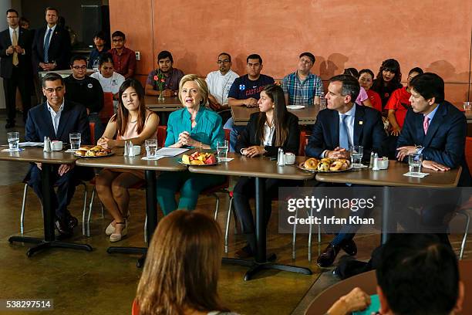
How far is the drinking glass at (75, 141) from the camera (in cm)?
539.5
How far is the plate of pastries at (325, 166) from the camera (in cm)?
450.4
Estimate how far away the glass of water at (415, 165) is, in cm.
438.7
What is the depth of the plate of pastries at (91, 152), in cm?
513.7
